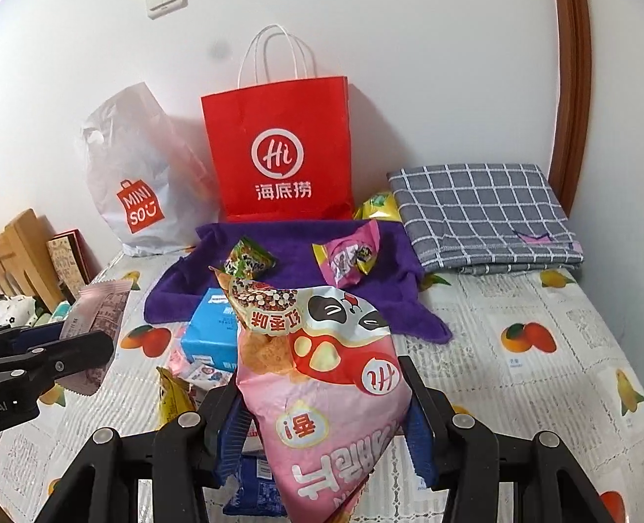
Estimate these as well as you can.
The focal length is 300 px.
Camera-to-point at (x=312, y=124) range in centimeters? approx. 42.3 cm
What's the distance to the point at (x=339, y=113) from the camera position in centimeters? approx. 41.3 cm
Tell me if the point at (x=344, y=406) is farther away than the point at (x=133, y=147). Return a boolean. false
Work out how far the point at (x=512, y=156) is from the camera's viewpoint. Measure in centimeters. approx. 51.4 cm
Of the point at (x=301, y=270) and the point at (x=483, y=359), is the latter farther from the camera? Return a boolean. false
